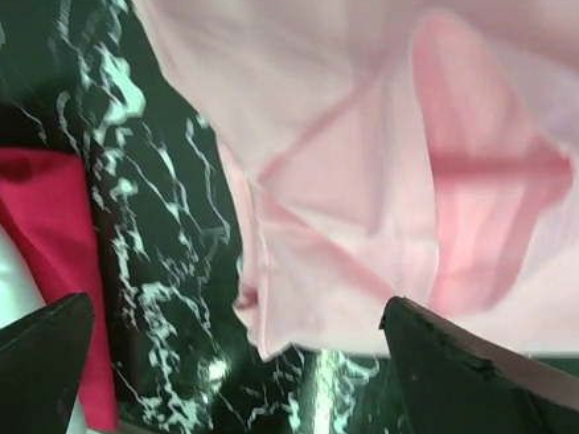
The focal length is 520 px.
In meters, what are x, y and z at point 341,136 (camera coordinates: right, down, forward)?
(0.022, -0.035, 0.229)

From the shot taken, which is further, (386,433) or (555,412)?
(386,433)

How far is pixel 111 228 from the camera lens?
1.094 ft

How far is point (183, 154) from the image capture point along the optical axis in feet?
0.945

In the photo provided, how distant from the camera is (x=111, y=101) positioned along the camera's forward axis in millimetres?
287

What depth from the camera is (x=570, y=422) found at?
66mm

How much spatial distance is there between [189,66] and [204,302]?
164mm

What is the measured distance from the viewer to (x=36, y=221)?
30.5 centimetres

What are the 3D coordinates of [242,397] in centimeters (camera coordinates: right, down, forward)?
(-3.4, 13.2, 36.9)

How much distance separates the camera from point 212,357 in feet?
1.181

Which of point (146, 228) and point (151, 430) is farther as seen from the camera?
point (151, 430)

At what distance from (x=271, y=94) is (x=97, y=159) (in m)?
0.135

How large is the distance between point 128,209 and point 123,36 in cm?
10.6

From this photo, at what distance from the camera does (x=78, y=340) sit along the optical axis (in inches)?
5.15

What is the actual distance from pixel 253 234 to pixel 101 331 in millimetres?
158

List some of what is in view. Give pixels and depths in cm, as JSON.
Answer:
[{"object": "pink t-shirt", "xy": [415, 140], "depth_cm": 20.4}]

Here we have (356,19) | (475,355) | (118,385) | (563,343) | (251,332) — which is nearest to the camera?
(475,355)

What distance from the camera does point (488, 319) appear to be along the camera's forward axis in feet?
0.815
